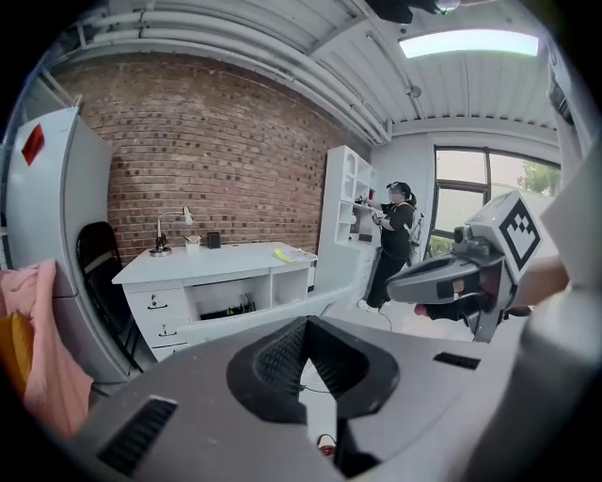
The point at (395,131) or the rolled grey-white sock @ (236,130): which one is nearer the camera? I don't see any rolled grey-white sock in this image.
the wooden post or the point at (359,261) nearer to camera I'd need a view that shows the wooden post, and this one doesn't.
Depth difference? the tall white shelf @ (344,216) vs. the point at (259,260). 84 centimetres
